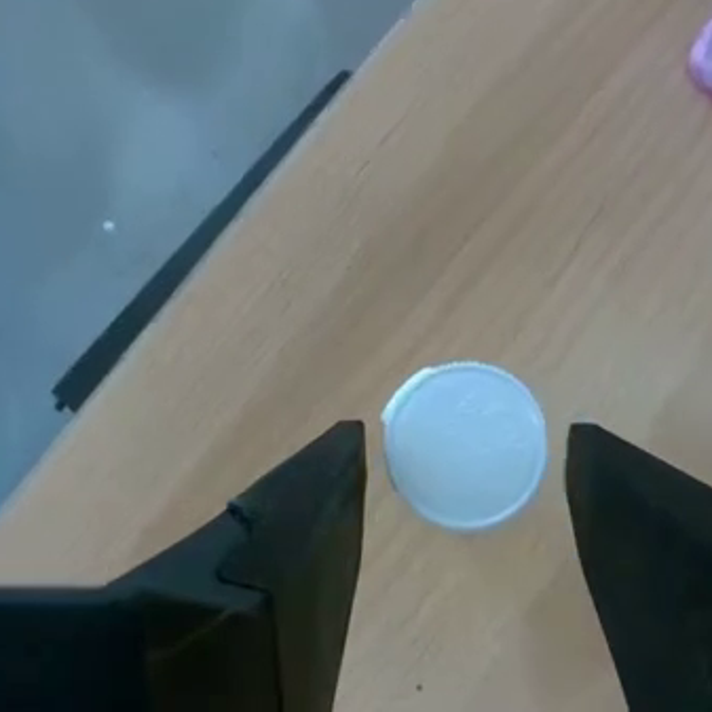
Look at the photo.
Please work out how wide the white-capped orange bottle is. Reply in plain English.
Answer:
Something like 2.5 cm.
